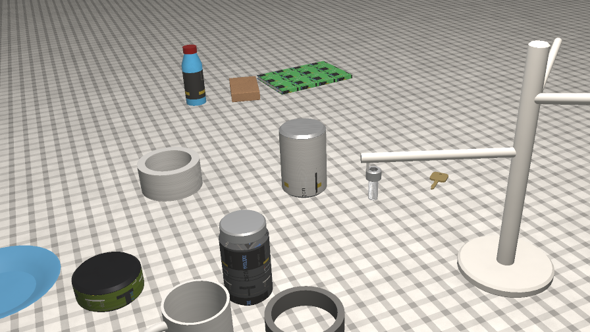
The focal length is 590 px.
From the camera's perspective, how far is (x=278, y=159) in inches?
42.09

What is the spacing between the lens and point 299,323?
2.275 feet

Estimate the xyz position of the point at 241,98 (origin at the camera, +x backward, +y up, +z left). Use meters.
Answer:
(-1.322, 0.151, 0.119)

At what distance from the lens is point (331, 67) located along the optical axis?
1.482 metres

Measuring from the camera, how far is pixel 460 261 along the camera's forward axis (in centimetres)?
76.4

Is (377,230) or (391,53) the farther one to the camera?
(391,53)

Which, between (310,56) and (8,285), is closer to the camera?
(8,285)

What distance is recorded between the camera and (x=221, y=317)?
605 millimetres

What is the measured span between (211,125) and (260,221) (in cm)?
55.7

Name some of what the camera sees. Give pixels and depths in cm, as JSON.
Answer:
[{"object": "key", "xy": [438, 178], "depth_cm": 97.6}, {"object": "bottle", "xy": [193, 76], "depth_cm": 128.2}, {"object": "bolt", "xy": [373, 181], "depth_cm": 69.7}, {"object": "can", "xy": [303, 157], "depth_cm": 90.7}]

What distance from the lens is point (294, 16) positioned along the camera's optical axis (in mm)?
2001

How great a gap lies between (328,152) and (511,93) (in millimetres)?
491

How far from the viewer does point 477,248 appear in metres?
0.785

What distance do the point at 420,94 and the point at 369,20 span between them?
0.664 m

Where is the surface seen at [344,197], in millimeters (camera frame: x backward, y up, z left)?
(-942, -50, -79)

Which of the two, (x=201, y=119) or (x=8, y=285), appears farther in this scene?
(x=201, y=119)

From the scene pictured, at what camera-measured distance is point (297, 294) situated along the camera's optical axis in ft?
2.334

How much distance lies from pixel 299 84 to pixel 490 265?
74.3cm
